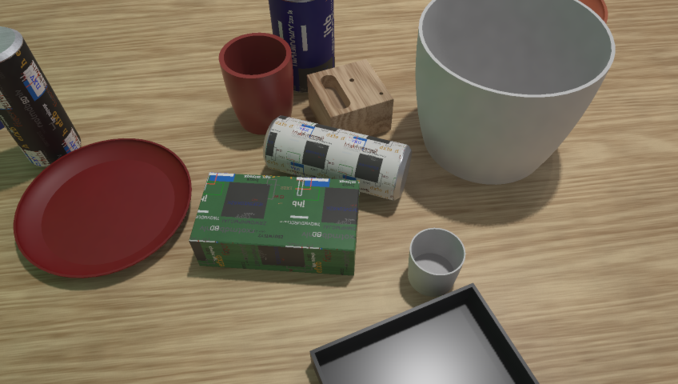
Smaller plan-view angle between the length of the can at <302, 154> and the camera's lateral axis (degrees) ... 19 deg
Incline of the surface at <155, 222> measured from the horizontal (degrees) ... 0 deg
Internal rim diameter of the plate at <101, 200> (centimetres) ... 16 centimetres
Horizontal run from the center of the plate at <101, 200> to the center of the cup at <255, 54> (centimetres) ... 19 centimetres
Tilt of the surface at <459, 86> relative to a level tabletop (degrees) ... 89 deg
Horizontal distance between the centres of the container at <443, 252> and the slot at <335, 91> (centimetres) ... 20 centimetres
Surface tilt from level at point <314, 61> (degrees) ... 90 deg
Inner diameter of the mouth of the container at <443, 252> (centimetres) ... 4 centimetres
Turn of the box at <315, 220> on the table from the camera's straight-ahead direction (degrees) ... 85 deg
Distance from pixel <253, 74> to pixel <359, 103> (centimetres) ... 13 centimetres
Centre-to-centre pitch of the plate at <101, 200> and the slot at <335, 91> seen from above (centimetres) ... 24 centimetres
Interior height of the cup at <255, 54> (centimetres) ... 8 centimetres
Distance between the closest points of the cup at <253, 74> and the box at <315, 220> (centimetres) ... 8 centimetres
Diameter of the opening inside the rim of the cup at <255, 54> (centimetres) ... 6 centimetres
